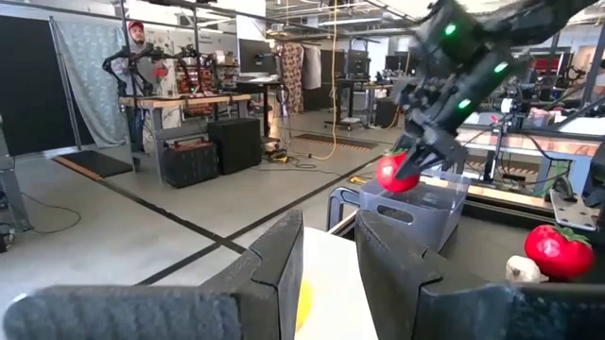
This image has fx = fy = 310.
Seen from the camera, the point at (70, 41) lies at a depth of 3.59 m.
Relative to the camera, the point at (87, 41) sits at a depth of 3.67 m.
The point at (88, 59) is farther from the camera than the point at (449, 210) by 3.29 m.
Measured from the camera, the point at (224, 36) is 4.73 m away.
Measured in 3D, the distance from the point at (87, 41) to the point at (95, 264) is 3.15 m.
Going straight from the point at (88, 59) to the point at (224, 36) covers 1.88 m.
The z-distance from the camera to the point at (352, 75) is 4.97 m.
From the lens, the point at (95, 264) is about 1.83 m away.
